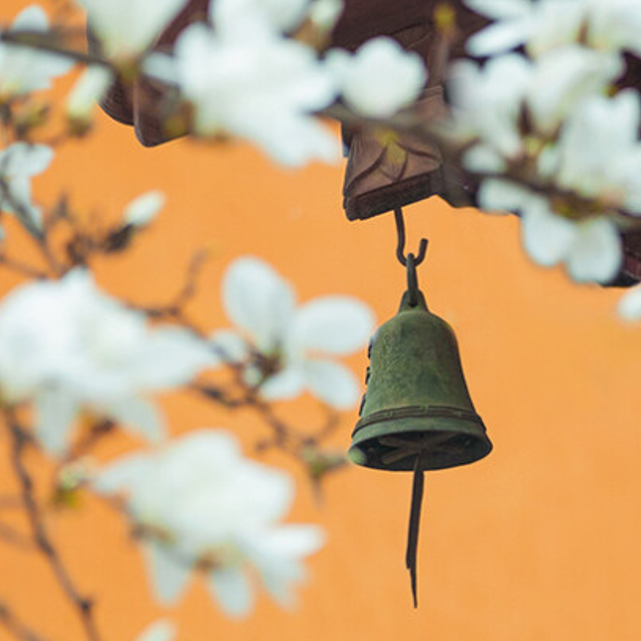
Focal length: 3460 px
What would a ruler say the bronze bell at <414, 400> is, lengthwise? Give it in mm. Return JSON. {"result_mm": 400}
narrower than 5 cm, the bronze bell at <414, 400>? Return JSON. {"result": false}
